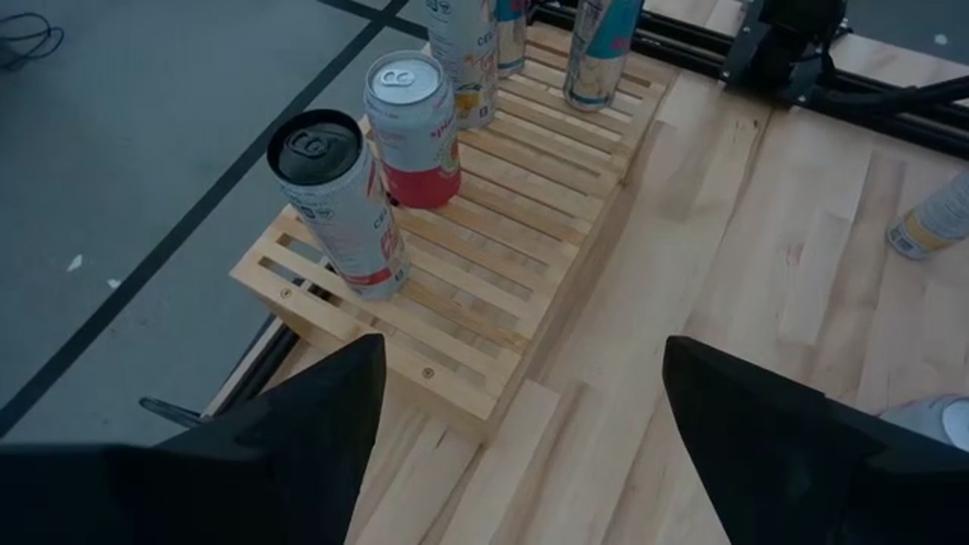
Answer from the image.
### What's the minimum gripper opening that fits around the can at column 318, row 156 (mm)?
about 51 mm

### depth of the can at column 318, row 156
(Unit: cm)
about 27.5 cm

